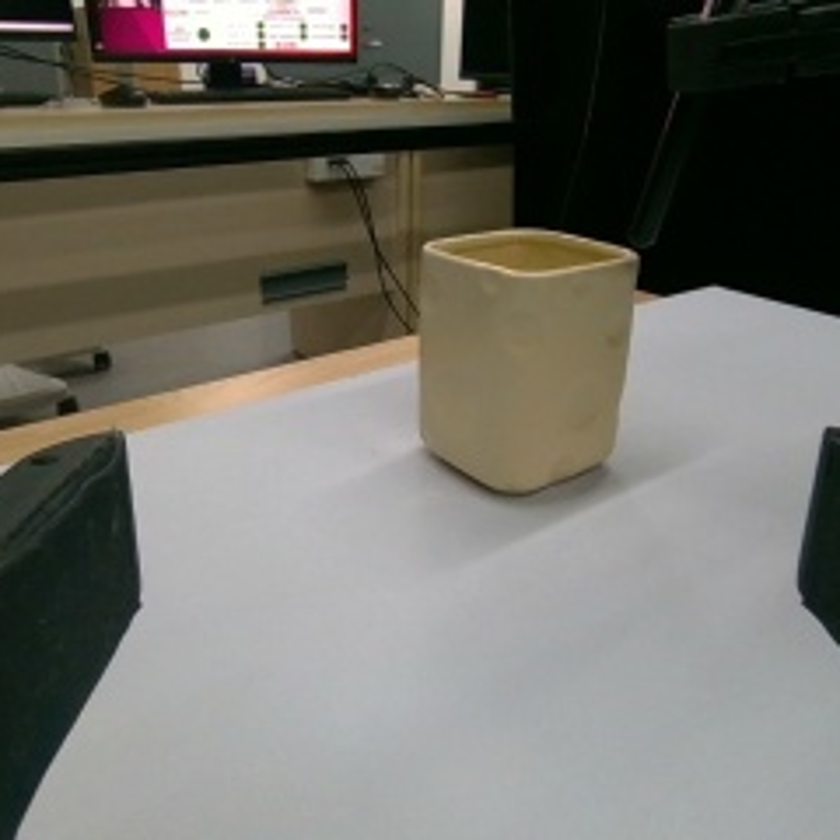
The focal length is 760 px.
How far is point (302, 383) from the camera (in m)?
0.550
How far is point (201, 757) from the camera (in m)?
0.227
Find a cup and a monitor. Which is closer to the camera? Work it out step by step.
Cup: at (526, 288), depth ≈ 31.3 cm
Monitor: at (285, 36), depth ≈ 175.9 cm
Comparison: 31.3 < 175.9
Closer to the camera: cup
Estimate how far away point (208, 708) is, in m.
0.245
